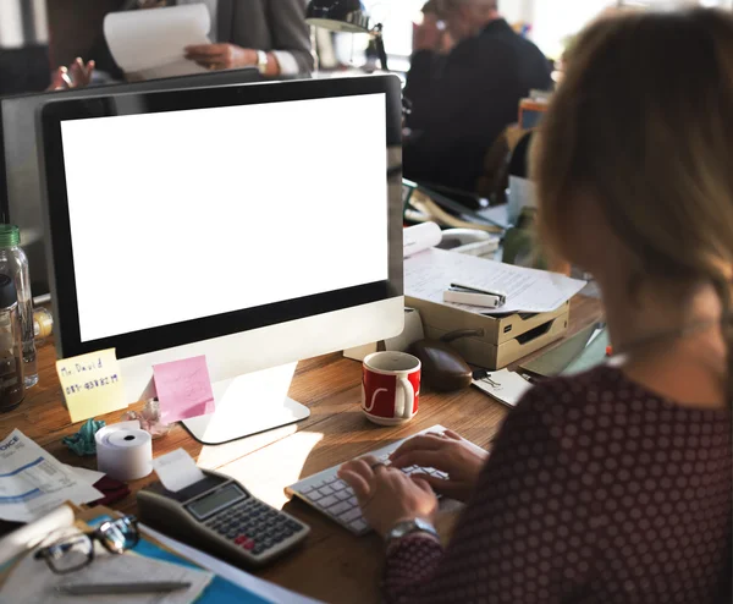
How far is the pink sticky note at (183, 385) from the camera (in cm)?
117.2
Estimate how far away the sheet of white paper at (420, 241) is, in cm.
177.1
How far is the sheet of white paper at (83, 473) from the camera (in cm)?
110.1
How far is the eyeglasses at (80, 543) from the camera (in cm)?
90.3
